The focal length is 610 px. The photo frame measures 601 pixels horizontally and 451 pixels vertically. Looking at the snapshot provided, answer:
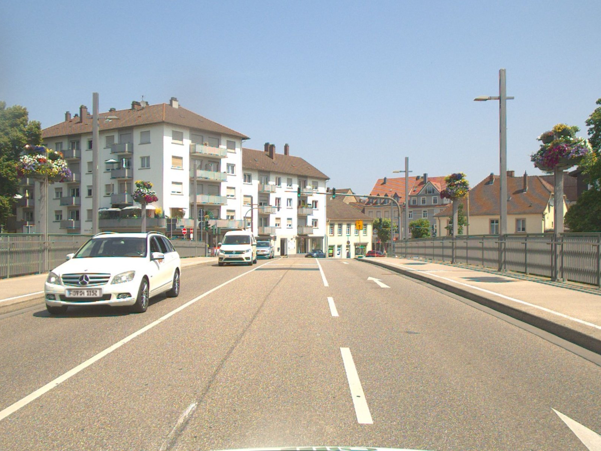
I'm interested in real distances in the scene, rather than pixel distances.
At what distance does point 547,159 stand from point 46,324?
1316 cm

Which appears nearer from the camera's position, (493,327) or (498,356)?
(498,356)

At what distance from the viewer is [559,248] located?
17092mm

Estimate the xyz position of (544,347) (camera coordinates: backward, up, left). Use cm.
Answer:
(-797, -152, -319)

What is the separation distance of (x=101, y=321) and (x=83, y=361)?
10.4 ft

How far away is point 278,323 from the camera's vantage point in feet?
31.9

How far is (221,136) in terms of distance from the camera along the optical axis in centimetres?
7687

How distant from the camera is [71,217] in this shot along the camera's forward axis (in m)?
78.2

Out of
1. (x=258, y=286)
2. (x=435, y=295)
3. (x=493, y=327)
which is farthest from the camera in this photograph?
(x=258, y=286)

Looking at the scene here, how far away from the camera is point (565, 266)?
16802 millimetres

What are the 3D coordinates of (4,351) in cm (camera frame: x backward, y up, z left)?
(-776, -153, 379)

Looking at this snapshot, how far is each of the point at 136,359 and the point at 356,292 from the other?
8.63 metres

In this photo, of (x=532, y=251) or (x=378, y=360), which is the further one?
(x=532, y=251)

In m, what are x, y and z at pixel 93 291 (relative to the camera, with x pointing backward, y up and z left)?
(-11.07, -1.15, 3.79)

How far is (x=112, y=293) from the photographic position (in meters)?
11.1

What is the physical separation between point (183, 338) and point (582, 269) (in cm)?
1160

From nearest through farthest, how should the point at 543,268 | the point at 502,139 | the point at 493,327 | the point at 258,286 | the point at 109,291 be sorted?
the point at 493,327 → the point at 109,291 → the point at 258,286 → the point at 543,268 → the point at 502,139

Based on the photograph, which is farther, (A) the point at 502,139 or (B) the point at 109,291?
(A) the point at 502,139

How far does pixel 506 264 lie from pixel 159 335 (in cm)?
1614

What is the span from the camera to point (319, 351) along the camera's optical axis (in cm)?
753

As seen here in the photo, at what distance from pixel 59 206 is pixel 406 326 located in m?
77.2

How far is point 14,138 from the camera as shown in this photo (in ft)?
237

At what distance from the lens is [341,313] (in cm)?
1102
